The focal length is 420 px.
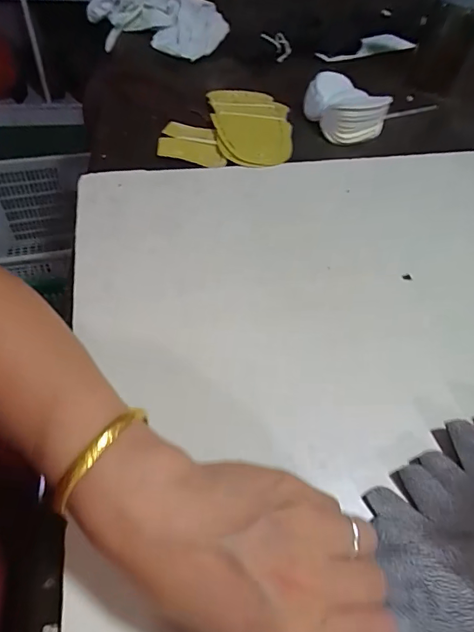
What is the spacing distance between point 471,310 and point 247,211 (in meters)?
0.247

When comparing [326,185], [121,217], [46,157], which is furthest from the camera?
[46,157]

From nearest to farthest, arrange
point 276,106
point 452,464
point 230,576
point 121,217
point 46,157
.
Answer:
point 230,576
point 452,464
point 121,217
point 276,106
point 46,157

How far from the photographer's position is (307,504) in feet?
0.660

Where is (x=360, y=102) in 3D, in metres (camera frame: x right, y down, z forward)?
(0.160, -0.278, 0.553)

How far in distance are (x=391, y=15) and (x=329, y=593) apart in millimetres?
1099

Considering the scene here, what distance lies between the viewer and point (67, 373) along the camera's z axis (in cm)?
22.9

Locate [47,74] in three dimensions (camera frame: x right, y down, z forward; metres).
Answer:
(-0.846, -1.078, 1.862)

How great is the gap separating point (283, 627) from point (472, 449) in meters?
0.189

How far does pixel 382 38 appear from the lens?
0.833 metres

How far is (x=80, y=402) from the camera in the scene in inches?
8.55

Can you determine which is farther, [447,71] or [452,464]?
[447,71]

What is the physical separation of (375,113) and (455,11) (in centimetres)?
27.9

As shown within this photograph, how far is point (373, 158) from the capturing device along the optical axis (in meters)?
0.533

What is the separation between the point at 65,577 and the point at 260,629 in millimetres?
123

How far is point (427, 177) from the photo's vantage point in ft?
1.680

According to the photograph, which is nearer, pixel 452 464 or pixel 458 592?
pixel 458 592

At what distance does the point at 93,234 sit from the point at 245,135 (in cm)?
26.3

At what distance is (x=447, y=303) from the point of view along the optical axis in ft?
1.315

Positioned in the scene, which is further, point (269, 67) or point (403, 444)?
point (269, 67)

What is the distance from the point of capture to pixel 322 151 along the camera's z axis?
538 millimetres

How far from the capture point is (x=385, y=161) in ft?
1.761

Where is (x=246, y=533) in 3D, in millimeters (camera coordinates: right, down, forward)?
(4, 96, 185)
